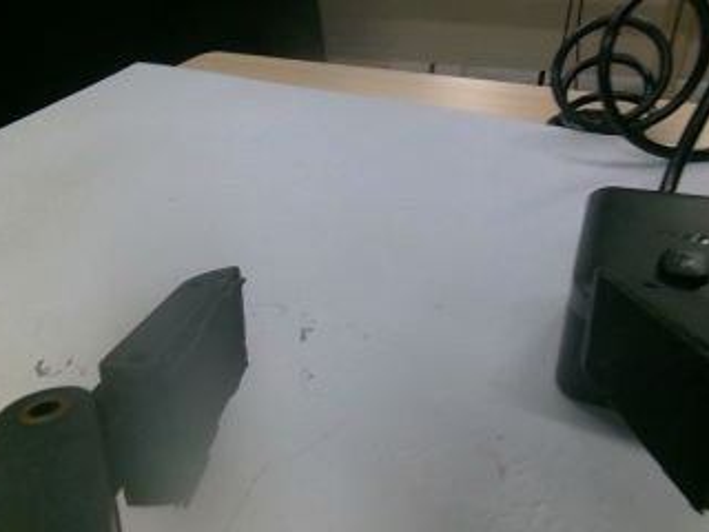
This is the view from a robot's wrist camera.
Out of the surface at (x=453, y=45) and the surface at (x=266, y=72), the one further from the camera is the surface at (x=453, y=45).
The depth at the surface at (x=371, y=267) is 0.250 metres.
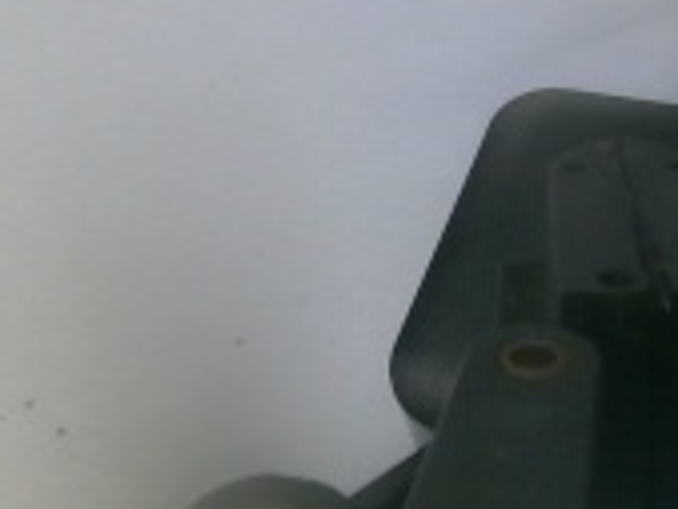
Out of the surface at (x=399, y=194) and the surface at (x=214, y=450), the one further from the camera is the surface at (x=399, y=194).
The depth at the surface at (x=539, y=422) is 0.062 metres.
